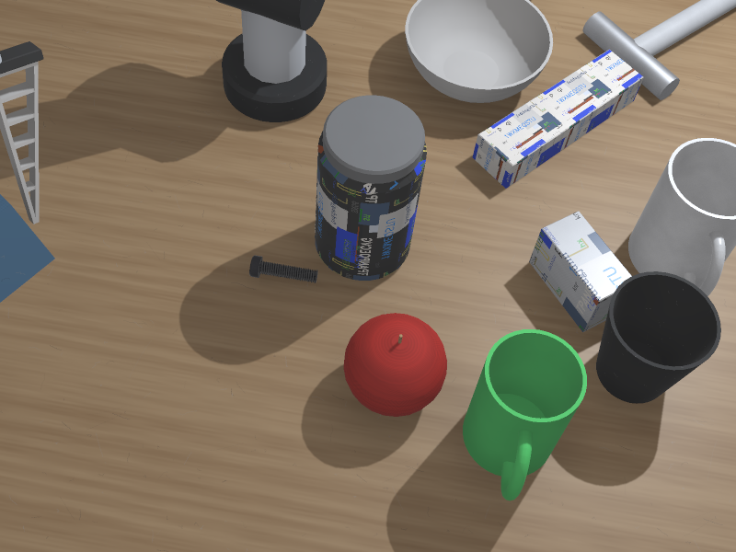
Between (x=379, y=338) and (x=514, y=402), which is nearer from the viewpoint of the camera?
(x=379, y=338)

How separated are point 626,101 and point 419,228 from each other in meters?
0.259

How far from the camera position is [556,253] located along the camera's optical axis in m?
0.836

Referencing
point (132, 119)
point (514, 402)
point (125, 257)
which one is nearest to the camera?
point (514, 402)

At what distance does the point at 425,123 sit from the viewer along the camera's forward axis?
0.962 meters

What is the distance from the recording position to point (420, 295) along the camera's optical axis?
2.824 feet

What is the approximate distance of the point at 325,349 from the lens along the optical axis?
2.716ft

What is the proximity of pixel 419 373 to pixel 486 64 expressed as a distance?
0.390 metres

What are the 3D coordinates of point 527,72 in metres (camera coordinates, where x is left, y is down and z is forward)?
(-0.156, -0.199, 0.978)

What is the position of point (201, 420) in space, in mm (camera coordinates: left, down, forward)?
(131, 114, 788)

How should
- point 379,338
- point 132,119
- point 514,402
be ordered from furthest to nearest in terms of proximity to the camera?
point 132,119 → point 514,402 → point 379,338

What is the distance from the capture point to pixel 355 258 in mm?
828

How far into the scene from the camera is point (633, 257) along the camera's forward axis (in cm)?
88.9

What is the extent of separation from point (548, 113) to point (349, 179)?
0.269 m

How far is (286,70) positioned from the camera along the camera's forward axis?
3.017ft

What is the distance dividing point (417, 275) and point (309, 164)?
0.152m

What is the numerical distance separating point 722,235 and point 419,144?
0.256m

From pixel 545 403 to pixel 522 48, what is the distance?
1.265ft

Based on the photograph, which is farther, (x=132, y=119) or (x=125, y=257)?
(x=132, y=119)

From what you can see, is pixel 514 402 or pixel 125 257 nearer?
pixel 514 402

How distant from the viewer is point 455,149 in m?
0.948

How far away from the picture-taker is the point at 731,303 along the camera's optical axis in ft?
2.878

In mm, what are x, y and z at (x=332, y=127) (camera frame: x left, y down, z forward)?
(27, -112, 755)
